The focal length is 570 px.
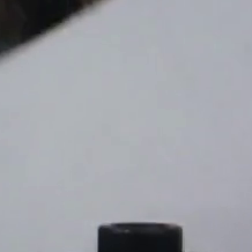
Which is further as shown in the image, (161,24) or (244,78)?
(161,24)

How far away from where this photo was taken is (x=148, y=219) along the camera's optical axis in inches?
16.75

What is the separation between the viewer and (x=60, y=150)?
1.684ft

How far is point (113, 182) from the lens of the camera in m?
0.464

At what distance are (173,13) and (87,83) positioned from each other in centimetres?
11.4

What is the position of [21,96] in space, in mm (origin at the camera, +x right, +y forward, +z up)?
(-108, 589, 30)

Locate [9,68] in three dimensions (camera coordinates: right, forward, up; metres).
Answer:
(-0.128, 0.631, 0.063)

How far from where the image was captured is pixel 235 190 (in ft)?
1.348

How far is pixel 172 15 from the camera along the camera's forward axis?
1.879 feet

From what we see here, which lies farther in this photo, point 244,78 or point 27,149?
point 27,149

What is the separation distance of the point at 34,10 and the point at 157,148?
155.5 cm

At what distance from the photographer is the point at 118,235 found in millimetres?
107

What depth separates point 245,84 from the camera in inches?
18.62

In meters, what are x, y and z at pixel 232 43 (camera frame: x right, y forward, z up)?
(0.097, 0.511, 0.075)

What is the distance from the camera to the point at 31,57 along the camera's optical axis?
628 millimetres

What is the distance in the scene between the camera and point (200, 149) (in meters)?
0.448

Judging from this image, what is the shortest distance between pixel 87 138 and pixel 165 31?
0.138 meters

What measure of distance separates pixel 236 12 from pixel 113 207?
0.743 feet

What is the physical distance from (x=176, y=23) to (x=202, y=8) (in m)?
0.030

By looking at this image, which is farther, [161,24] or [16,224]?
[161,24]

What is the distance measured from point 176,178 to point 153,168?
0.025 meters
